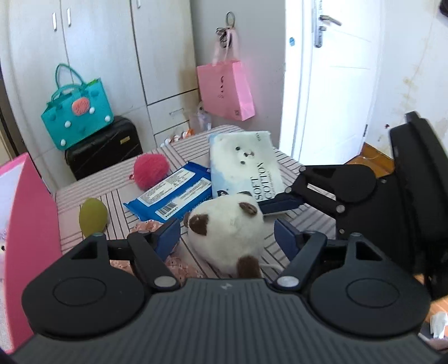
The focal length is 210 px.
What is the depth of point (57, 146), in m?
0.666
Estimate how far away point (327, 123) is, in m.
0.991
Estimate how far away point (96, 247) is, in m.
0.074
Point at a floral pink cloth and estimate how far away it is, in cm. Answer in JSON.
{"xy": [179, 266], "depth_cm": 17.4}
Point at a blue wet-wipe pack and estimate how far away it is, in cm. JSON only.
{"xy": [171, 196], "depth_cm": 27.6}
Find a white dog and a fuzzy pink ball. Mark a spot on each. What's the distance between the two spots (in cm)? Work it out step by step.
White dog: pixel (228, 231), depth: about 16.5 cm
Fuzzy pink ball: pixel (151, 171), depth: about 29.7 cm
Offset across the image: about 12.2 cm
Depth offset = 29.7 - 16.5 = 13.2 cm
Distance = sqrt(offset across the image^2 + depth offset^2) = sqrt(12.2^2 + 13.2^2) = 18.0 cm
